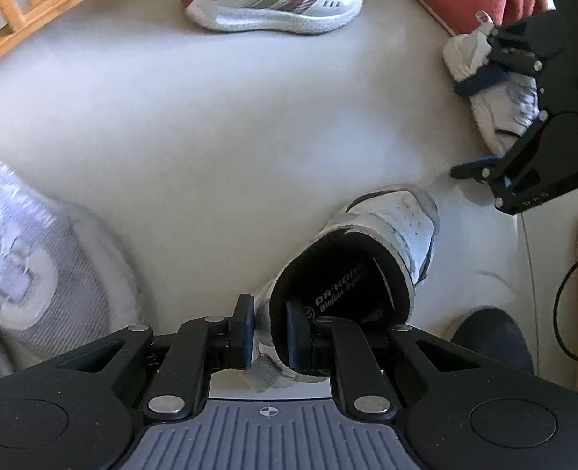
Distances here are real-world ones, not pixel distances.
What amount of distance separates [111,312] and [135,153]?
0.116m

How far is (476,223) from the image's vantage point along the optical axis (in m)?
0.285

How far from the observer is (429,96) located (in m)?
0.295

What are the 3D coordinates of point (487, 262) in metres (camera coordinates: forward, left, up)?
(0.283, -0.182, -0.026)

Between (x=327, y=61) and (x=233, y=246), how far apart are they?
0.586ft

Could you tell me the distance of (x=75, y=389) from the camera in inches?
2.48

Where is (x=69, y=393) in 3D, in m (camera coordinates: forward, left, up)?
(0.061, 0.049, -0.036)

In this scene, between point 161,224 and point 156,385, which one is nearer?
point 156,385

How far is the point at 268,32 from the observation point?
0.268m

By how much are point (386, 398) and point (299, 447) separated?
0.023 m

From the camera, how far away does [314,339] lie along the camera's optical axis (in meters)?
0.106

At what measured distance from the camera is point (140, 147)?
9.00 inches

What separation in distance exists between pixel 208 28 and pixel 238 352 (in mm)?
267

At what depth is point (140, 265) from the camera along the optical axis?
0.218 m

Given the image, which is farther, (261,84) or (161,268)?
(261,84)

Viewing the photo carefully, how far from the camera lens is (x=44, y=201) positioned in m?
0.181
